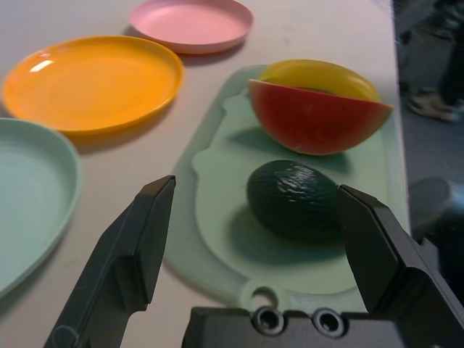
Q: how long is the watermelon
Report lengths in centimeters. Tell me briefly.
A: It's 9.8 centimeters long.
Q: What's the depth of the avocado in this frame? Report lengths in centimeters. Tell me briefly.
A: 17.6 centimeters from the camera.
